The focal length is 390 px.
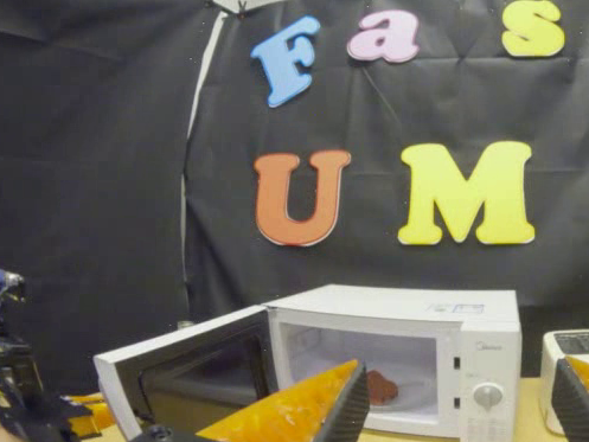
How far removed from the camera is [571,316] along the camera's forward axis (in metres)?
0.72

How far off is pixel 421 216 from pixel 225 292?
2.286 ft

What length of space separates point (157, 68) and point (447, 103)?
38.30 inches

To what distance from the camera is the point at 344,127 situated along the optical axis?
1093mm

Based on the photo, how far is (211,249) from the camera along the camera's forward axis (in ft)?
4.16

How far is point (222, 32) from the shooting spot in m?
1.37

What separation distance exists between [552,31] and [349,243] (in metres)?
0.96

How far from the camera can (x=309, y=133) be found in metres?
1.14

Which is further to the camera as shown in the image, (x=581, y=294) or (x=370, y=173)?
(x=370, y=173)

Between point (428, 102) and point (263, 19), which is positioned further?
point (263, 19)

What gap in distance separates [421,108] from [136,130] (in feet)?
2.91

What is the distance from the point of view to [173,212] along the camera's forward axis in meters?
1.24

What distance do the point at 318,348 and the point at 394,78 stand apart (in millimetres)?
868

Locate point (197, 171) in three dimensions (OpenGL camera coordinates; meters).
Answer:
(-0.361, 0.193, -1.335)

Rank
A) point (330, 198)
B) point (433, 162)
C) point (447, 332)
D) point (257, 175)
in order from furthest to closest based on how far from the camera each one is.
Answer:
point (257, 175) > point (330, 198) > point (433, 162) > point (447, 332)

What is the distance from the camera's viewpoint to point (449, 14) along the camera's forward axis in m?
0.98

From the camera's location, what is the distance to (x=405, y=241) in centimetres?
97.6

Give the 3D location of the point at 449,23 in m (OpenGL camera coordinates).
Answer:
(0.430, 0.723, -0.979)

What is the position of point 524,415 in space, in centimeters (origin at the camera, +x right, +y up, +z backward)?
(38.3, -42.5, -52.2)

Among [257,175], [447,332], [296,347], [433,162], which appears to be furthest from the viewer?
[257,175]

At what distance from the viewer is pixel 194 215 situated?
129.8cm

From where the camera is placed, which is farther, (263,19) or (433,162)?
(263,19)

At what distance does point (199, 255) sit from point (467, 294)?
0.92m
